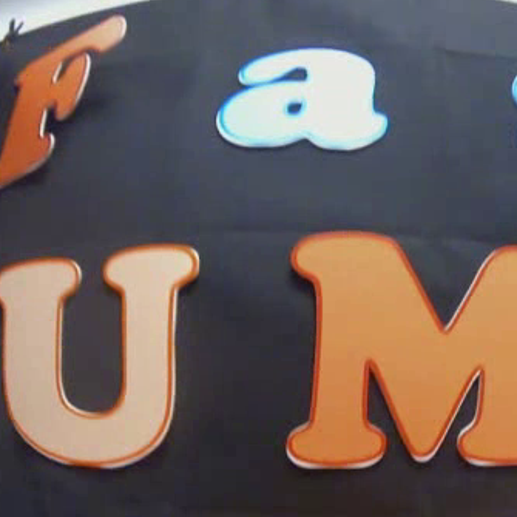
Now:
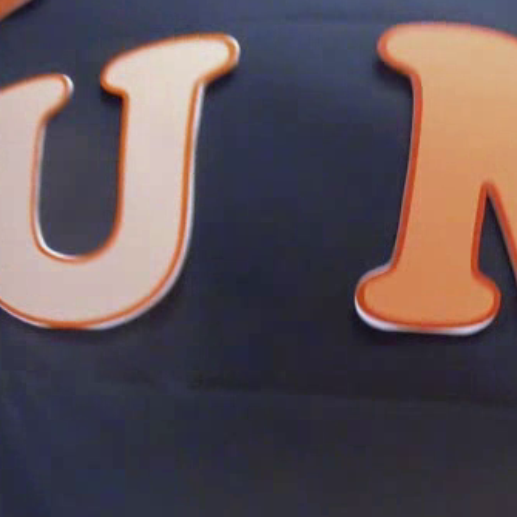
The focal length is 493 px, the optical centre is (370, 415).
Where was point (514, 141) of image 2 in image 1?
[386, 324]
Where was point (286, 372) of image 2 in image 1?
[242, 496]
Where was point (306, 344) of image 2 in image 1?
[255, 476]
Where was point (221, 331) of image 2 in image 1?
[197, 467]
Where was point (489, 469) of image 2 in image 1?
out of view
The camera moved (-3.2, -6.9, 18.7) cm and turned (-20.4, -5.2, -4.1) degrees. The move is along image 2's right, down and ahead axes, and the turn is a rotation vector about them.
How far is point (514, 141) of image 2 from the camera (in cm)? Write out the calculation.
Match in image 1: (386, 324)
Lens distortion: too large to triangulate
Depth ≈ 34.0 cm
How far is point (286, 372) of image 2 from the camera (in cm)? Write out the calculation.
Match in image 1: (242, 496)
Lens distortion: too large to triangulate
Depth ≈ 42.2 cm
